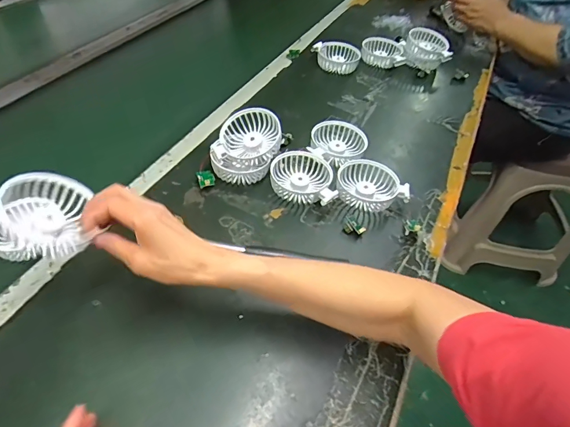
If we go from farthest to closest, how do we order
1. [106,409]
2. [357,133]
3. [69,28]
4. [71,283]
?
[69,28] > [357,133] > [71,283] > [106,409]

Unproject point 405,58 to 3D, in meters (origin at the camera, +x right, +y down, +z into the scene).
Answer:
(0.268, -0.344, 0.884)

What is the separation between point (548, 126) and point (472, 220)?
0.380m

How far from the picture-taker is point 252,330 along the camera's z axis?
17.12 inches

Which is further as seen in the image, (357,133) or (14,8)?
(14,8)

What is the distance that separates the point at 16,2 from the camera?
41.09 inches

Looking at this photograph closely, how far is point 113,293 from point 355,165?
382 millimetres

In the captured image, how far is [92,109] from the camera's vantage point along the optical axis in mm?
867

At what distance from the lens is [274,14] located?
127.2 cm

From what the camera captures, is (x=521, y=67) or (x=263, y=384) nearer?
(x=263, y=384)

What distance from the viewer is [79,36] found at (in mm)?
1252

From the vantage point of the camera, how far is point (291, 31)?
1.151 m

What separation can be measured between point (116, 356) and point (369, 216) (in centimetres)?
37.0

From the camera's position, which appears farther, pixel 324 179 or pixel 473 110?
pixel 473 110

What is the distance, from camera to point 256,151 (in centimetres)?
59.2

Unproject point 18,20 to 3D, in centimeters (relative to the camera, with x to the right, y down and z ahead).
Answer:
(-72.1, -52.3, 106.1)

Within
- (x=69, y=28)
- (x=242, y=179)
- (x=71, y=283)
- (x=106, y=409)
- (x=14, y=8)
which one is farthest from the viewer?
(x=69, y=28)

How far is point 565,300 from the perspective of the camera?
1312mm

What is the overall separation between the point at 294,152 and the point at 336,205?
10.5 centimetres

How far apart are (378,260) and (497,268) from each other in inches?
38.94

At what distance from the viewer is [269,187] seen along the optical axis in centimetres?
58.2

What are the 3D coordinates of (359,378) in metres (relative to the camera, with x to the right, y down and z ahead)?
(0.077, 0.172, 0.413)

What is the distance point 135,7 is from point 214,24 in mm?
346
